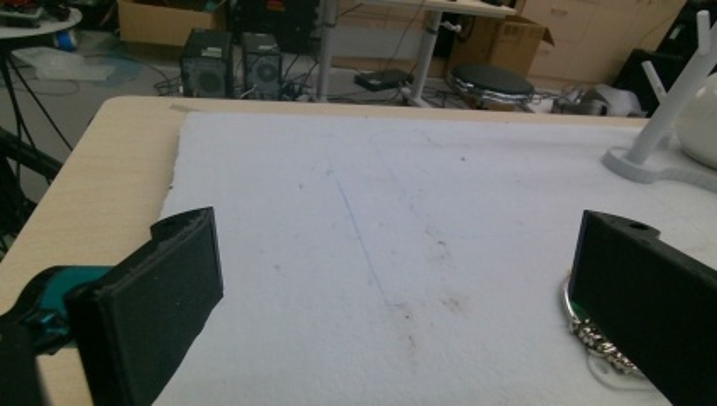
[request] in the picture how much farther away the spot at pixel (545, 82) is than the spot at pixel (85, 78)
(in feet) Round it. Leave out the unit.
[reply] 3
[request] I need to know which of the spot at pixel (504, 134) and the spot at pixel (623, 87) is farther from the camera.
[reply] spot at pixel (623, 87)
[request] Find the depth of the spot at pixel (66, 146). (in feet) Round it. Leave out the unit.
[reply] 5
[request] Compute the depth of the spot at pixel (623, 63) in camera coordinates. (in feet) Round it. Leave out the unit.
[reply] 10
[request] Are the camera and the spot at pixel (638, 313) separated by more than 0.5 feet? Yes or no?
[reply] no
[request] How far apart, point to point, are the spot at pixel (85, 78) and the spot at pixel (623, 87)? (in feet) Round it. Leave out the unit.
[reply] 12
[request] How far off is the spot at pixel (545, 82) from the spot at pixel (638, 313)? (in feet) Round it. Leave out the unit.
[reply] 11
